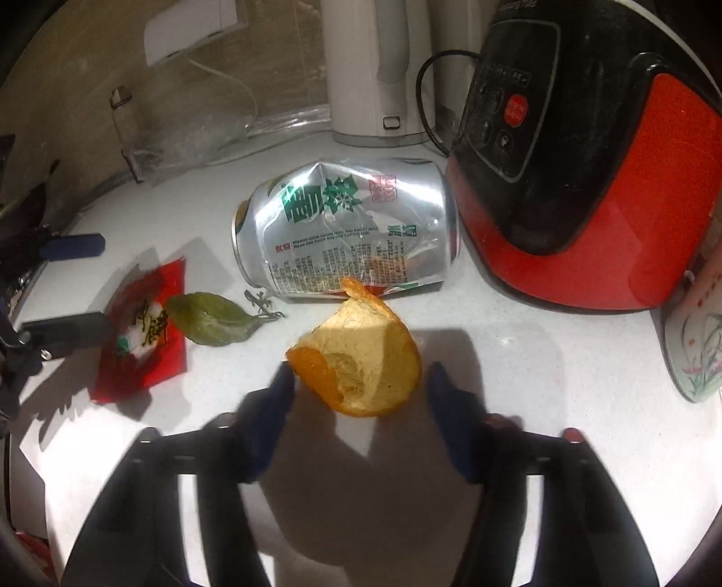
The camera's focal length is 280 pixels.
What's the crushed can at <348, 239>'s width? Around 5.7 centimeters.
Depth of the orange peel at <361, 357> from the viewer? Around 11.2 centimeters.
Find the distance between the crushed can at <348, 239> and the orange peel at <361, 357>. Around 5.2 centimeters.
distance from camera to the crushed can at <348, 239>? Around 12.4 centimeters.
